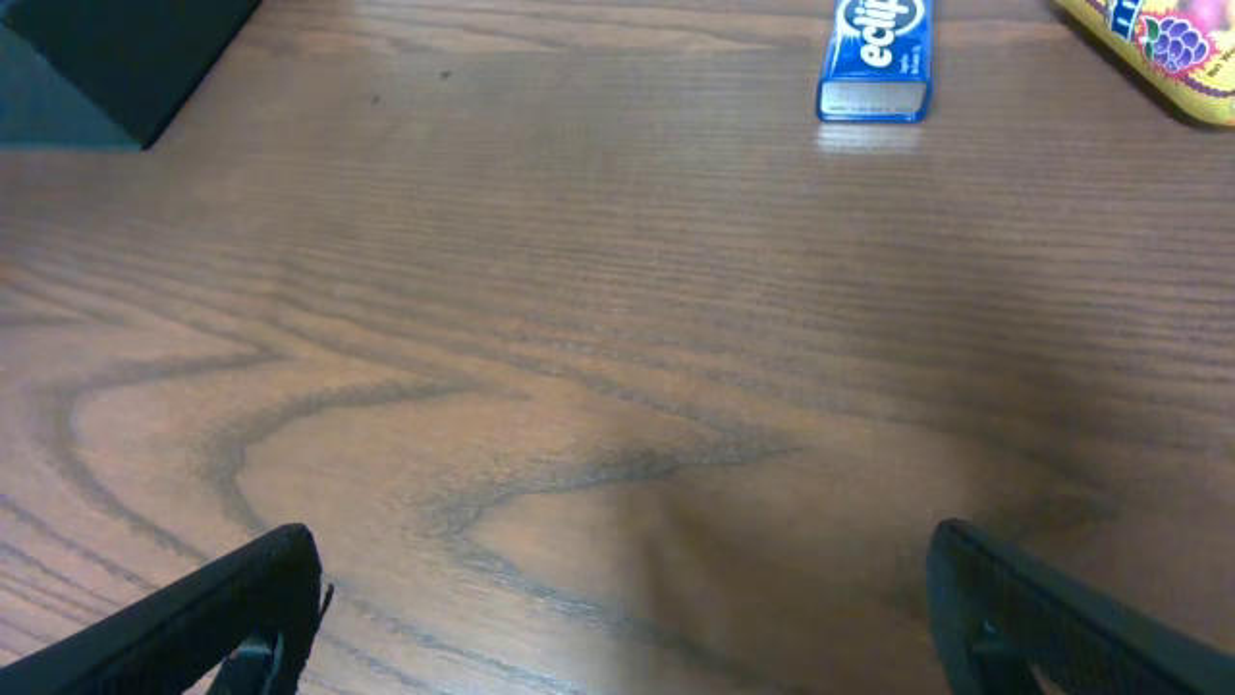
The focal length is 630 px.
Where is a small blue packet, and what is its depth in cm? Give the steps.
Location: (877, 64)
Edges: (827, 59), (931, 62)
Apparent size = √((931 - 827)² + (62 - 59)²) = 104 px
Actual size ≈ 3.6 cm
Depth = focal length · actual size / apparent size = 630 · 3.6 / 104 = 21.8 cm
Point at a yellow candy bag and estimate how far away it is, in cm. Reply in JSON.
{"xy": [1168, 35], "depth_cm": 20.1}
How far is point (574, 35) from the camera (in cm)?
30.4
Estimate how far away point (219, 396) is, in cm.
24.1
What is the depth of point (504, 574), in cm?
18.5
